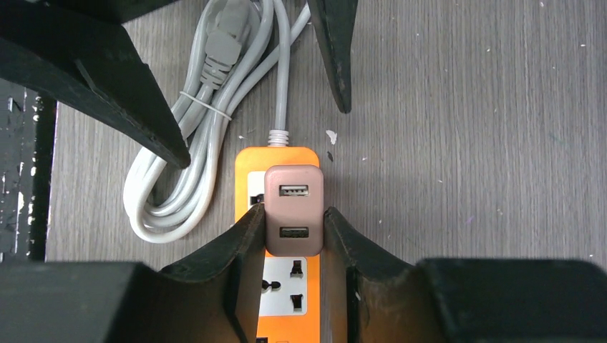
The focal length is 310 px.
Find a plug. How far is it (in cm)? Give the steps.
Pixel: (293, 181)
Opposite edges: (293, 165), (293, 256)
Size in the image = 256 - 165 = 91 px
Real size ≈ 3.9 cm
Distance from the camera = focal length * real size / size in the image = 310 * 3.9 / 91 = 13.3 cm
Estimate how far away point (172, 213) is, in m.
0.211
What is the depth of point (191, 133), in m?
0.211
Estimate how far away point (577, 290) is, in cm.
3.1
